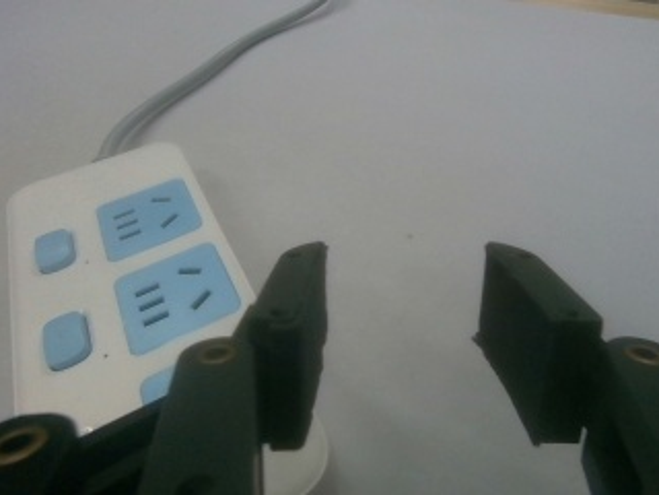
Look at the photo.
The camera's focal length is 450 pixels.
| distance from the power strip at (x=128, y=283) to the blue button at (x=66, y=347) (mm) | 26 |
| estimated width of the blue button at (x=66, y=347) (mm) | 13 |
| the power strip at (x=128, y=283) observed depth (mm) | 145 |
